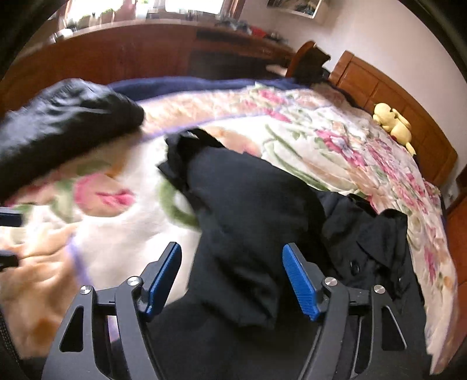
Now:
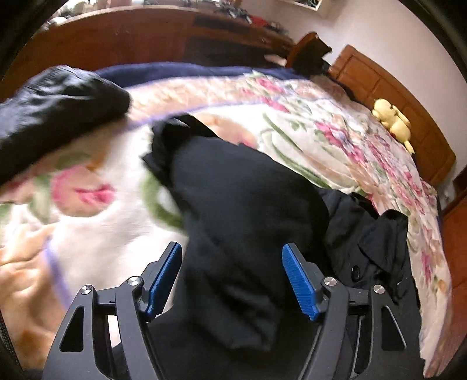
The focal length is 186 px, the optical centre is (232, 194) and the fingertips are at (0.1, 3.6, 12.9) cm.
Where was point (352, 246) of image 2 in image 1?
[350, 243]
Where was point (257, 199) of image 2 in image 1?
[260, 196]
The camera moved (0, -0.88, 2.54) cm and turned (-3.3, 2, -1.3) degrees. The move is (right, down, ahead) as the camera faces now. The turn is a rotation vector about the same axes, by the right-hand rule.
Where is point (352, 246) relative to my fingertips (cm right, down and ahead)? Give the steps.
Match in image 1: (350, 243)
Lens distortion: noticeable, but triangulation still works here
With the camera's turn undone = (350, 243) rotated by (3.3, -2, 1.3) degrees = (339, 233)
Parallax in x = 339 - 352 = -13 px
Pixels from centre = 339 - 232 = 107 px
Depth = (focal length * move right - pixels from centre * move ahead) / parallax = (186 * 0 - 107 * 2.54) / (-13) = (0 - 271.78) / (-13) = -271.78 / (-13) = 20.9 cm
Right of the camera ≈ 16.7 cm
Down from the camera ≈ 7.2 cm
Offset = (right, down, depth) - fingertips = (16.7, 7.2, 20.9) - (0.1, 3.6, 12.9) = (16.6, 3.6, 8.0) cm
If I closed now, would that point be between the fingertips? no
